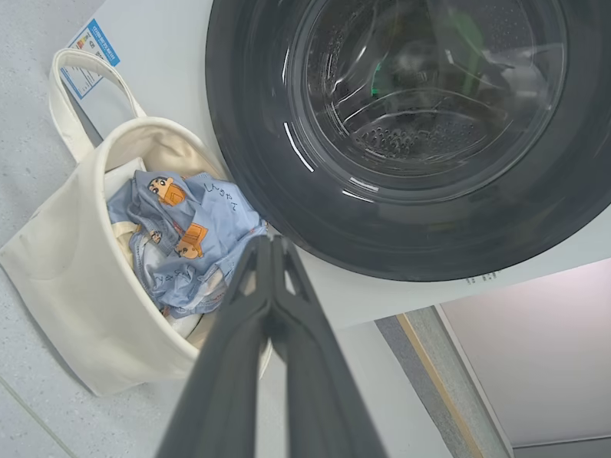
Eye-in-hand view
Prompt: farther from camera: pixel column 493, row 98 than pixel column 527, row 387?
Response: no

Prompt: So how much further back is pixel column 386, row 221 than pixel column 40, row 212, then?
Response: 10.1 cm

Prompt: How far away from the viewer does pixel column 107, row 417 sit?
Response: 49.7 cm

Prompt: Camera distance of pixel column 209, row 150?
Response: 55.5 cm

Prompt: Pixel column 139, row 235 — depth?
Response: 46.2 cm

Prompt: Distance of pixel column 40, row 212 relative to pixel column 386, row 221?
Response: 42.4 cm

Prompt: Give the 3D distance separating pixel column 527, row 387 and pixel column 493, row 98.
Response: 181.0 cm

